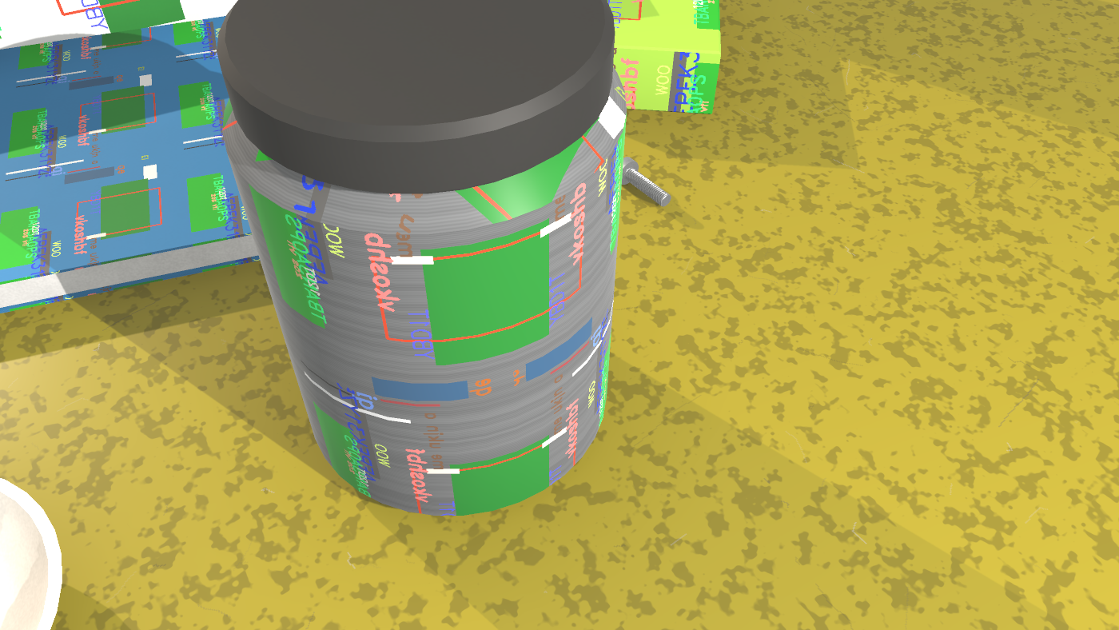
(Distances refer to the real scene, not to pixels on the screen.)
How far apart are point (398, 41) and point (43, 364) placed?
6.89 inches

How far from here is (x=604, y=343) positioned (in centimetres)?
23.7

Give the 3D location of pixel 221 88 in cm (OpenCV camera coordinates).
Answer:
(-12.9, -8.6, 36.1)

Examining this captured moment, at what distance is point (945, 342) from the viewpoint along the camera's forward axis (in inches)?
11.52

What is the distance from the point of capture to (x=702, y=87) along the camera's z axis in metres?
0.36

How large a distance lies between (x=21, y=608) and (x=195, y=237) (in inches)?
4.87

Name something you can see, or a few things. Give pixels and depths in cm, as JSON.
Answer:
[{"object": "bolt", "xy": [643, 182], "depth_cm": 33.4}]

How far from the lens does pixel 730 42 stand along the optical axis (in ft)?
1.34

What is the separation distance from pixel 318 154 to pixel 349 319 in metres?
0.04

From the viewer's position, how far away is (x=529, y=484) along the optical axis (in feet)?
0.80

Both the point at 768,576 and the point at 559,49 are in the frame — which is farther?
the point at 768,576

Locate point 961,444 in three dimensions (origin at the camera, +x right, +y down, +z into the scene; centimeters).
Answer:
(11.3, 3.6, 26.6)

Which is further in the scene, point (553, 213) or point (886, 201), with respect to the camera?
point (886, 201)

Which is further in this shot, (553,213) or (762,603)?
(762,603)

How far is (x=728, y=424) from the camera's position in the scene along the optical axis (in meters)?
0.27

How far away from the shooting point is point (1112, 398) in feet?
0.91

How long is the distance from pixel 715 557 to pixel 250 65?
0.16m

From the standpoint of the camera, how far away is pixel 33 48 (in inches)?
14.94
